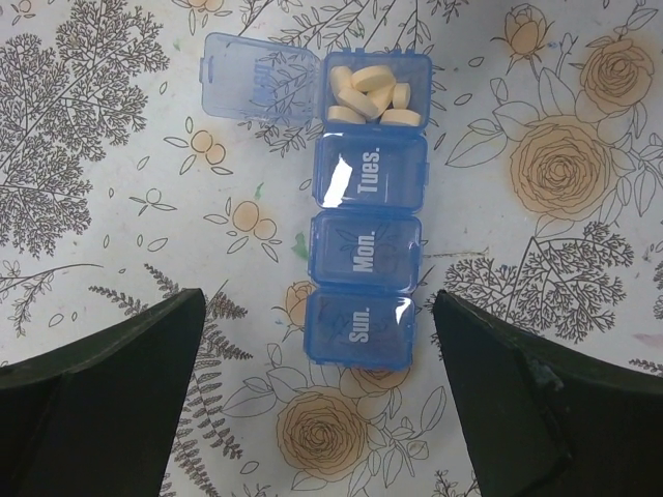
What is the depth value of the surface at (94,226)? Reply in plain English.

In camera coordinates, the surface at (94,226) has a depth of 17.7 cm.

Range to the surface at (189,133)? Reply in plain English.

The z-distance from the camera to the surface at (189,133) is 17.1 cm.

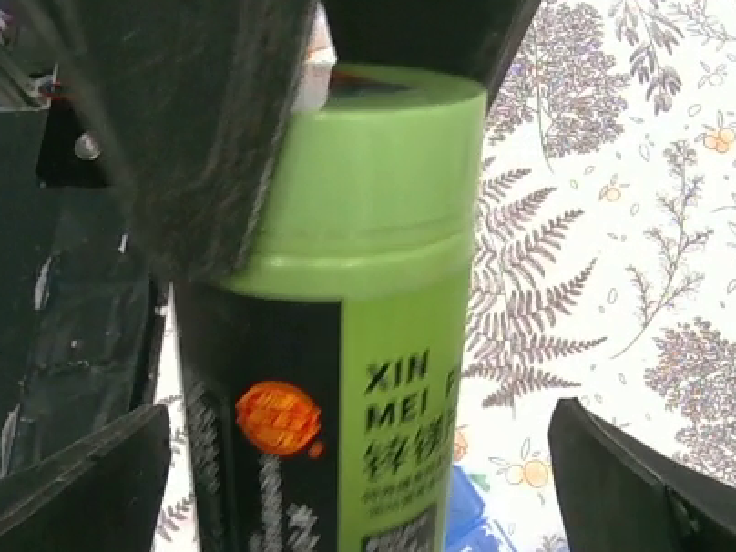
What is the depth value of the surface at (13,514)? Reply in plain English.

In camera coordinates, the surface at (13,514) has a depth of 8.6 cm.

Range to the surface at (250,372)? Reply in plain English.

The z-distance from the camera to the surface at (250,372) is 10.2 cm.

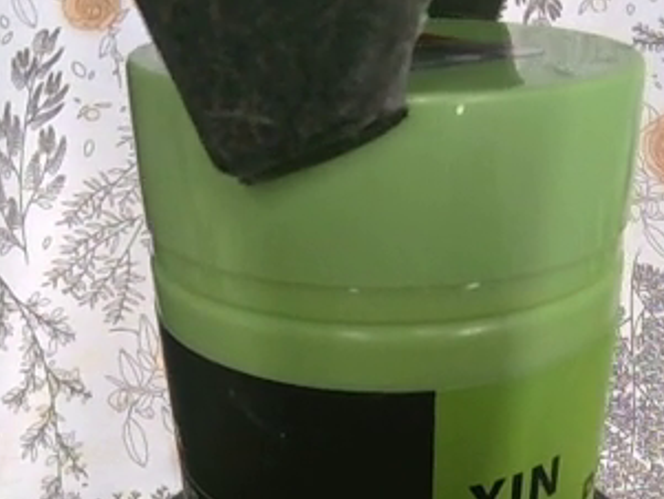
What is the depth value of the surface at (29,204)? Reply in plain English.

In camera coordinates, the surface at (29,204) has a depth of 39.2 cm.

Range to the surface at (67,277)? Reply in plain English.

The z-distance from the camera to the surface at (67,277) is 38.0 cm.

